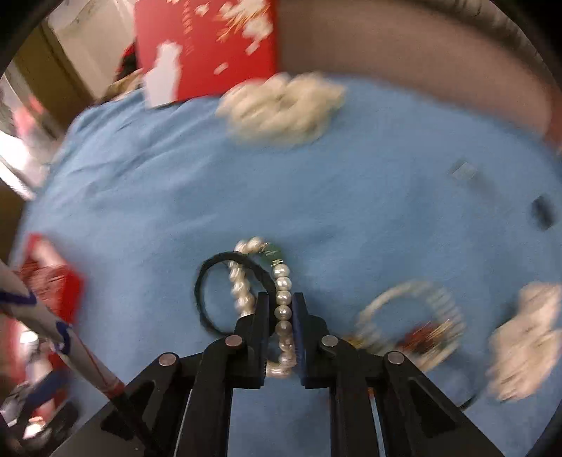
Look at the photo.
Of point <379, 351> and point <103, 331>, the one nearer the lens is point <379, 351>.
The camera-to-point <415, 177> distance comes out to 14 centimeters.
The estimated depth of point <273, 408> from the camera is 10 centimeters.
